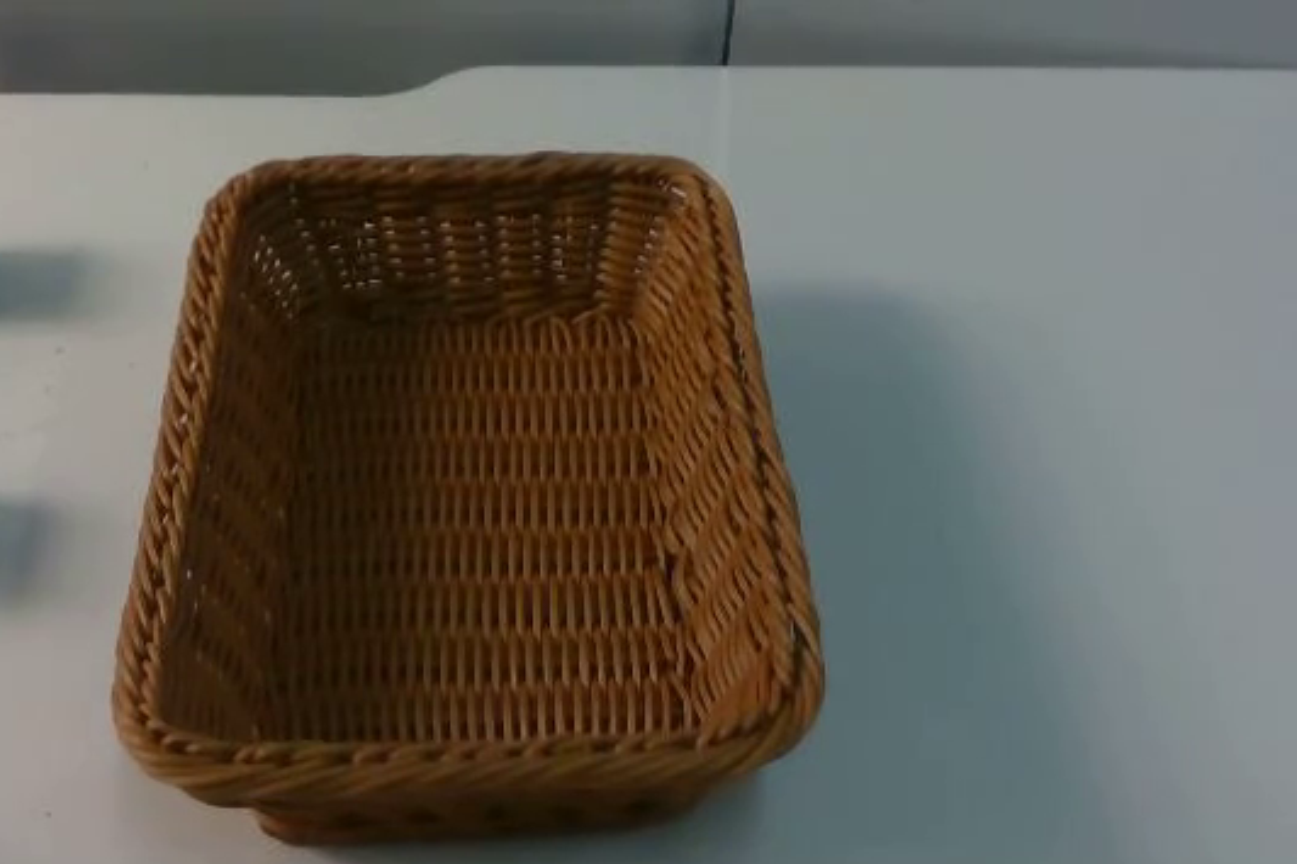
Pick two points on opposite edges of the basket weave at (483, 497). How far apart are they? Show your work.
Physical size ≈ 19.8 cm
Edge pixels: (147, 502), (791, 494)
Size in the image = √((791 − 147)² + (502 − 494)²) = 644 px
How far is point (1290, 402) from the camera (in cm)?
57.6
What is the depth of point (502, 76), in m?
0.739
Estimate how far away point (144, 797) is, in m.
0.464
